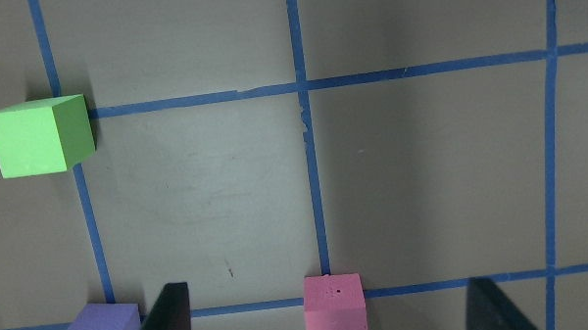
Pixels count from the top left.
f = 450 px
Q: What planar nudge makes the fingers point straight at the resting block at [336, 321]?
A: 3 cm right and 16 cm down.
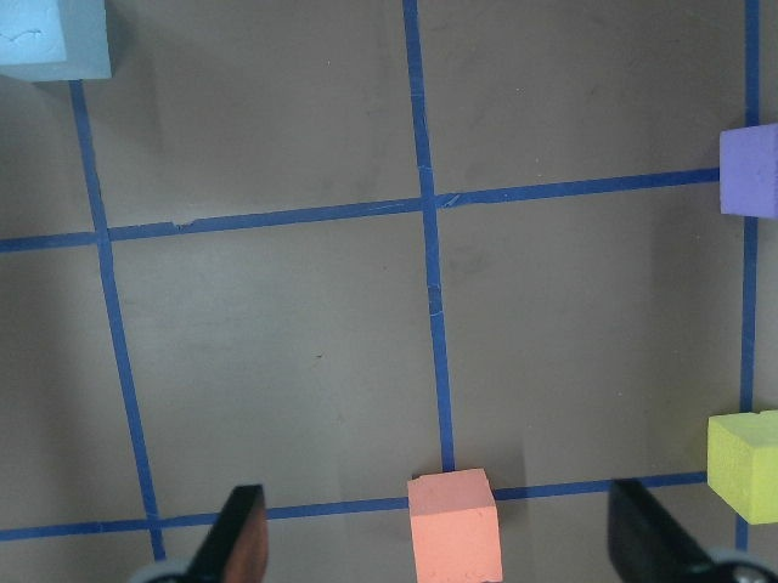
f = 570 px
Q: What planar nudge makes the fingers point straight at the resting block at [455, 528]?
A: 3 cm right and 14 cm down.
